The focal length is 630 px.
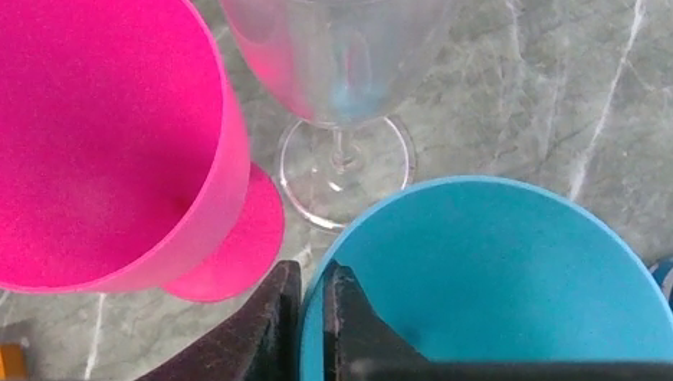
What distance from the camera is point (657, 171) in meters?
0.304

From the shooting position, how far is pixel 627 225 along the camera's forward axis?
0.982 ft

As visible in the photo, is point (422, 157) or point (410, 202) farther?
point (422, 157)

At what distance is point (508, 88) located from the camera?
0.315 metres

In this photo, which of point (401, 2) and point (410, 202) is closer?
point (401, 2)

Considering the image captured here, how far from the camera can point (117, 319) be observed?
29.6 cm

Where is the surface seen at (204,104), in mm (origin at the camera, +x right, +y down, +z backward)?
(-43, -28, -207)

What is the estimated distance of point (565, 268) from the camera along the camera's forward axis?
15.1 centimetres

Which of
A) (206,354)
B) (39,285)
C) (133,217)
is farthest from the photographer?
(133,217)

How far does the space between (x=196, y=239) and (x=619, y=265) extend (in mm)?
101

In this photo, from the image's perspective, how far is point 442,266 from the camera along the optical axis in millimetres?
169

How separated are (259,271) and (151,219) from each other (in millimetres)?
70

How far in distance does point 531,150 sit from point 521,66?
0.044 meters

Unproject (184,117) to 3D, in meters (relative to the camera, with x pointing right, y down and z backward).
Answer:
(-0.054, -0.026, -0.221)

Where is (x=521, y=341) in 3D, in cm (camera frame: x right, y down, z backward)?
(5.0, 4.1, -16.7)

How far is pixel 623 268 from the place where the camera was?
13.9cm

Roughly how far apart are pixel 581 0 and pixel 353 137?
14.0 cm

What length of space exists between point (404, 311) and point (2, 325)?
217 millimetres

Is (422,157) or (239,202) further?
(422,157)

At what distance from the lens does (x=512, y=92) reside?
31.5cm

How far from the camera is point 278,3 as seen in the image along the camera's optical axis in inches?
4.20

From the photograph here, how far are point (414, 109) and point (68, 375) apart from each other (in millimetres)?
210

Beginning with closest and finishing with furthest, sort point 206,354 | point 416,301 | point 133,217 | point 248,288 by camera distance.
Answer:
1. point 206,354
2. point 416,301
3. point 133,217
4. point 248,288
